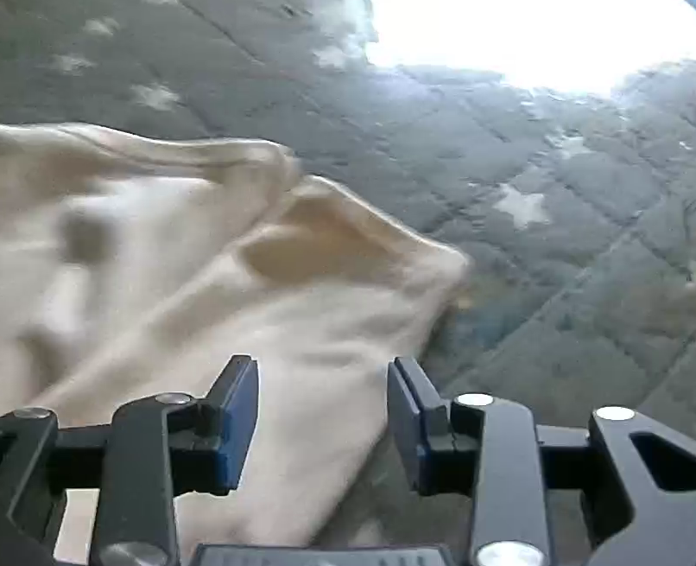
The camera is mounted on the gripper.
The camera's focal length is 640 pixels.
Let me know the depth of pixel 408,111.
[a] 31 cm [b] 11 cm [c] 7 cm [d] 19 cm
[a] 31 cm
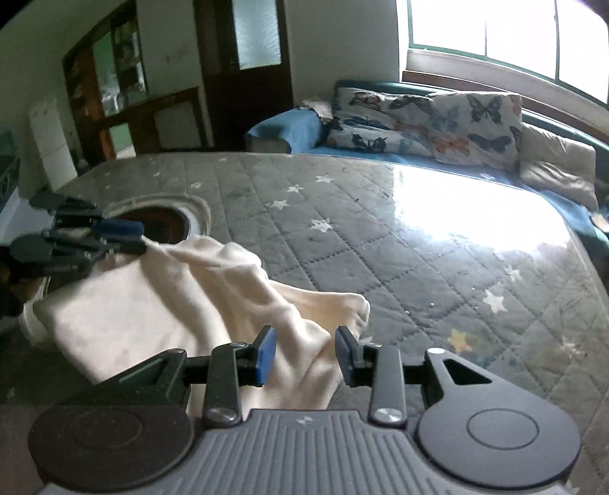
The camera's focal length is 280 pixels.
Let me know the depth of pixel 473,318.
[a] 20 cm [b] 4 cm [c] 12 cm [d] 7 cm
[a] 20 cm
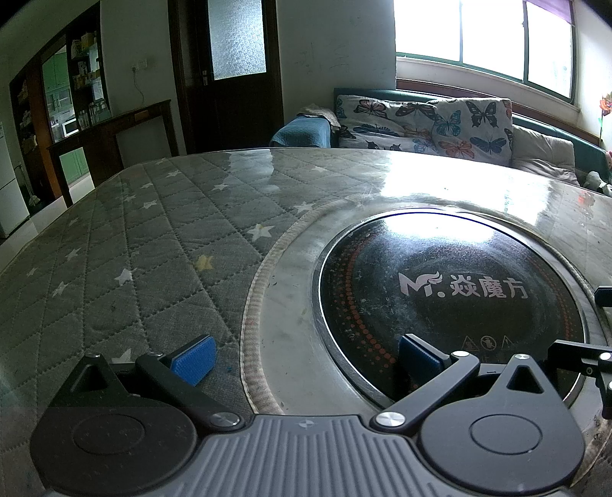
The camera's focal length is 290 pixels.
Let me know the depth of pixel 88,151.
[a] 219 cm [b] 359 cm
[a] 219 cm
